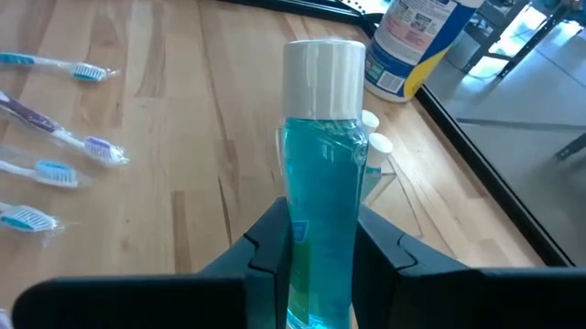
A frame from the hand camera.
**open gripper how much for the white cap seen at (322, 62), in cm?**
2.2 cm.

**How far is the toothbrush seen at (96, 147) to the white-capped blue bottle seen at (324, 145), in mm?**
248 mm.

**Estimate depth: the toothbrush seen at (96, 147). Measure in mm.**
253 mm.

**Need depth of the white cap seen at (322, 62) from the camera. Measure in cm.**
7.7 cm.

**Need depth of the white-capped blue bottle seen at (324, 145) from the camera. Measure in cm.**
7.8 cm.

